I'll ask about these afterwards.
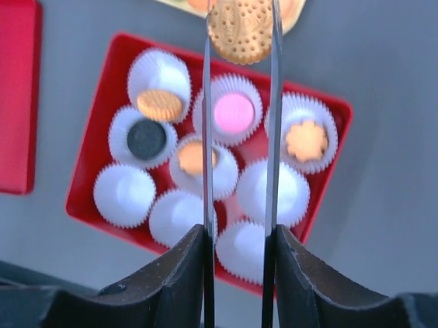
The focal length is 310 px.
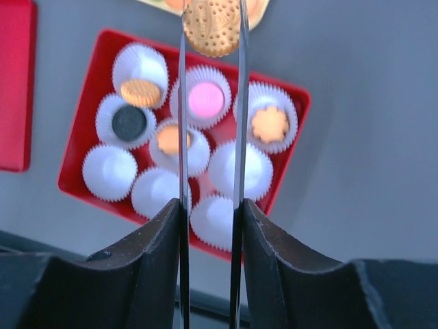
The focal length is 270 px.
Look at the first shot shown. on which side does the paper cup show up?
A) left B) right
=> A
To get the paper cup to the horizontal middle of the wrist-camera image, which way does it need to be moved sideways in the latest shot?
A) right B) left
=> A
